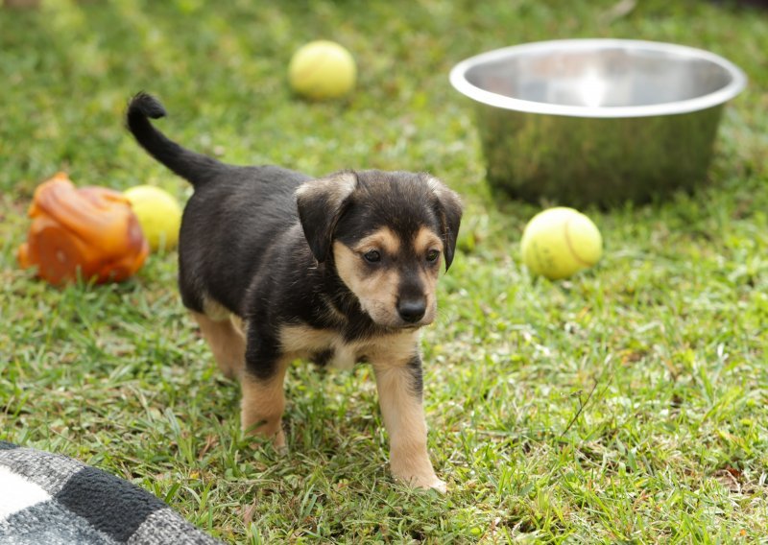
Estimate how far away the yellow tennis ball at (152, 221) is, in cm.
469.5
